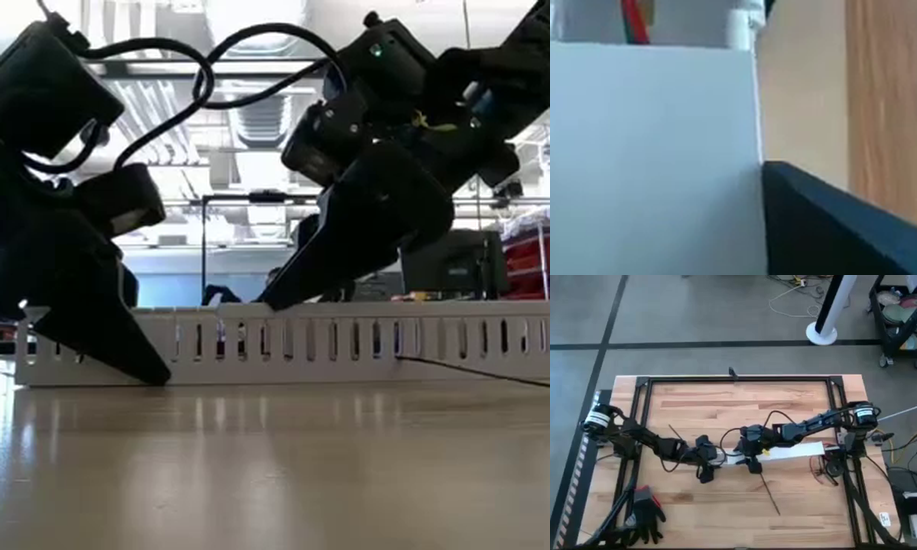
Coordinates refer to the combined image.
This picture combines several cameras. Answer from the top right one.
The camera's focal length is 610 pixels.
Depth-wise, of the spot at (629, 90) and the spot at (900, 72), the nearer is the spot at (629, 90).
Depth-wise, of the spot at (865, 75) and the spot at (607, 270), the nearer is the spot at (607, 270).
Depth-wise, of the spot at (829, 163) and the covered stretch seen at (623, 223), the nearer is the covered stretch seen at (623, 223).
